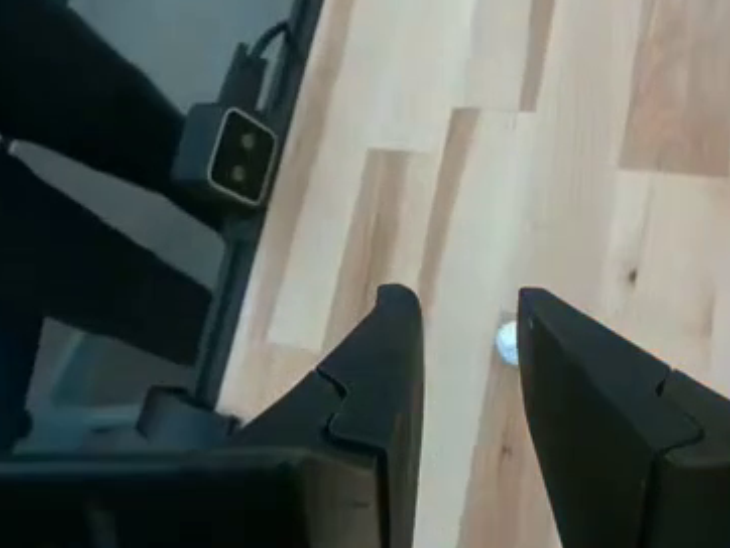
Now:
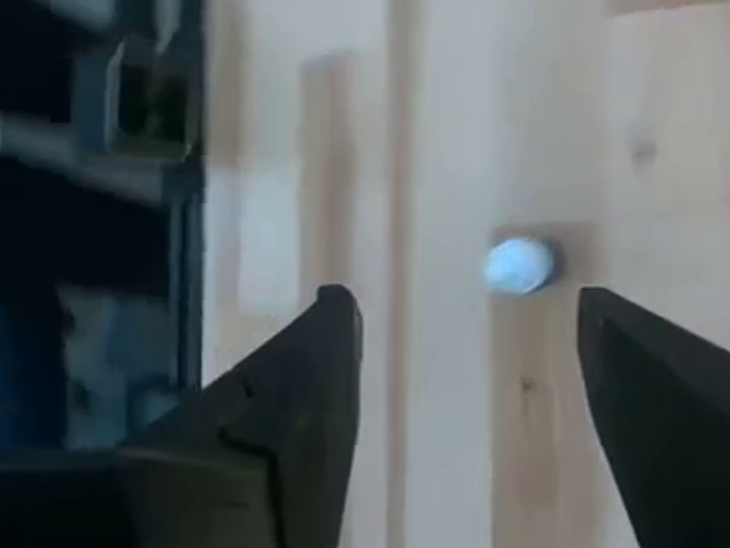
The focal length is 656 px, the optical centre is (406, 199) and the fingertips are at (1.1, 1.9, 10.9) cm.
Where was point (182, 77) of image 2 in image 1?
[272, 140]
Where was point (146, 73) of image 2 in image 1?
[248, 127]
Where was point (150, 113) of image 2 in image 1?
[238, 164]
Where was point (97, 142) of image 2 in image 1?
[198, 173]
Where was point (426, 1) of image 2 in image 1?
[480, 126]
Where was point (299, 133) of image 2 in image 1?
[354, 208]
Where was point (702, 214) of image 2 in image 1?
[669, 337]
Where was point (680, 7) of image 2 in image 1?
[672, 173]
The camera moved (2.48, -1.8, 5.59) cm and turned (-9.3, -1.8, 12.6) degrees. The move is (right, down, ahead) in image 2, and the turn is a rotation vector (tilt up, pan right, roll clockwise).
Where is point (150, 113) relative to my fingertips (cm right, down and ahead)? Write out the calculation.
Match in image 1: (238, 164)
Lens distortion: small
Without the rotation = (238, 164) rotated by (9.3, 1.8, -12.6) degrees = (242, 93)
Parallax in x = 242 − 150 = 92 px
Pixels from centre = 242 − 406 = -164 px
Depth = (focal length × move right − pixels from centre × move ahead) ÷ parallax = (656 × 2.48 − (-164) × 5.59) ÷ 92 = (1626.88 − (-916.76)) ÷ 92 = 2543.64 ÷ 92 = 27.6 cm
Right of the camera = (x − centre x) × depth ÷ focal length = (150 − 406) × 27.6 ÷ 656 = -10.8 cm
Down from the camera = (y − centre y) × depth ÷ focal length = (113 − 199) × 27.6 ÷ 656 = -3.6 cm
Offset = (right, down, depth) − fingertips = (-10.8, -3.6, 27.6) − (1.1, 1.9, 10.9) = (-11.9, -5.5, 16.7) cm
Between the fingers? no
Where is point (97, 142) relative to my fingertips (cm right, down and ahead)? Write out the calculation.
Match in image 1: (198, 173)
Lens distortion: small
Without the rotation = (198, 173) rotated by (9.3, 1.8, -12.6) degrees = (205, 111)
Parallax in x = 205 − 97 = 108 px
Pixels from centre = 205 − 406 = -201 px
Depth = (focal length × move right − pixels from centre × move ahead) ÷ parallax = (656 × 2.48 − (-201) × 5.59) ÷ 108 = (1626.88 − (-1123.59)) ÷ 108 = 2750.47 ÷ 108 = 25.5 cm
Right of the camera = (x − centre x) × depth ÷ focal length = (97 − 406) × 25.5 ÷ 656 = -12.0 cm
Down from the camera = (y − centre y) × depth ÷ focal length = (142 − 199) × 25.5 ÷ 656 = -2.2 cm
Offset = (right, down, depth) − fingertips = (-12.0, -2.2, 25.5) − (1.1, 1.9, 10.9) = (-13.1, -4.1, 14.6) cm
Between the fingers? no
